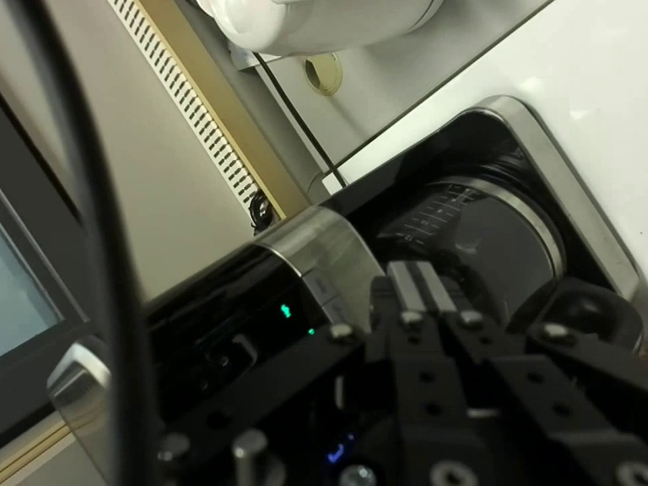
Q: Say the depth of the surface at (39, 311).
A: roughly 573 mm
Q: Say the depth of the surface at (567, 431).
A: roughly 81 mm
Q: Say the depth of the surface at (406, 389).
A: roughly 93 mm
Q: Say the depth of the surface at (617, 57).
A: roughly 339 mm
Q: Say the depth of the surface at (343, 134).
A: roughly 715 mm
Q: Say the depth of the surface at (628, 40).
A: roughly 330 mm
